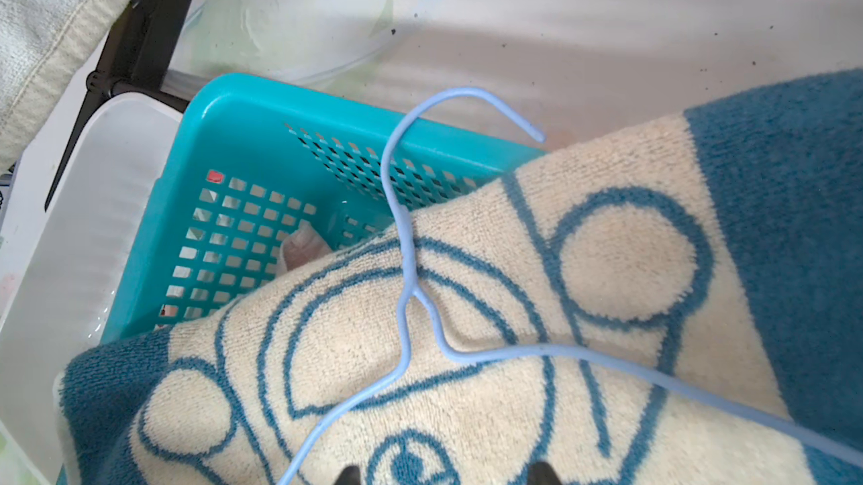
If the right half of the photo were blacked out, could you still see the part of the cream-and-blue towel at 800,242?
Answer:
No
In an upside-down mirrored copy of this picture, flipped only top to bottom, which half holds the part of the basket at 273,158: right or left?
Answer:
Left
